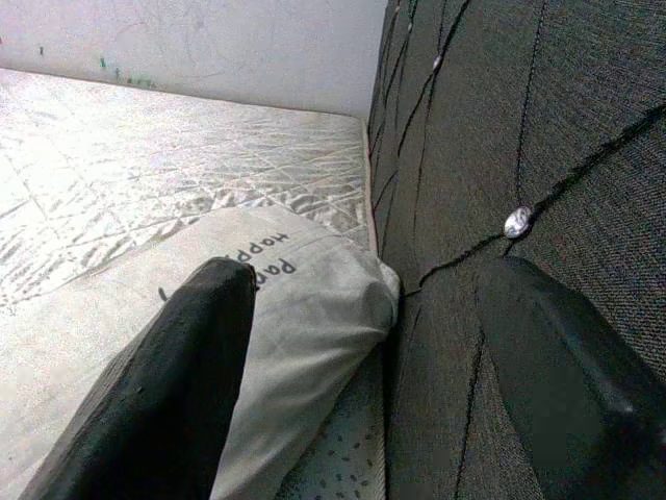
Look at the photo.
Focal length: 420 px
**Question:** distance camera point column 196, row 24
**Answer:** About 117.9 cm.

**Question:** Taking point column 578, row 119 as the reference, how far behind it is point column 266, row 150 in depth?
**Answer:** Roughly 84.9 cm.

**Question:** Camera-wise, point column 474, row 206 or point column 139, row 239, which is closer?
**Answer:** Going with point column 474, row 206.

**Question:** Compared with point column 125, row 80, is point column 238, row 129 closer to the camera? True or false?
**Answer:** true

